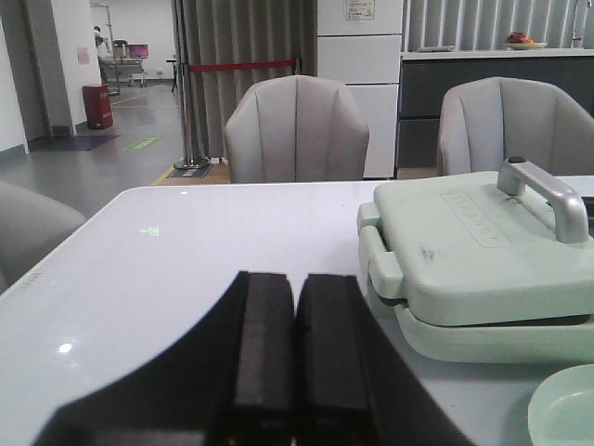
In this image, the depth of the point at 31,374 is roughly 40.4 centimetres.
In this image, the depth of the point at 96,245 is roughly 65.8 centimetres.
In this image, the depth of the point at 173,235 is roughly 69.1 centimetres.
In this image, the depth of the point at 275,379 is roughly 7.8 centimetres.
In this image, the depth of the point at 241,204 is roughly 81.5 centimetres.
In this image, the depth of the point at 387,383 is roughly 7.6 centimetres.
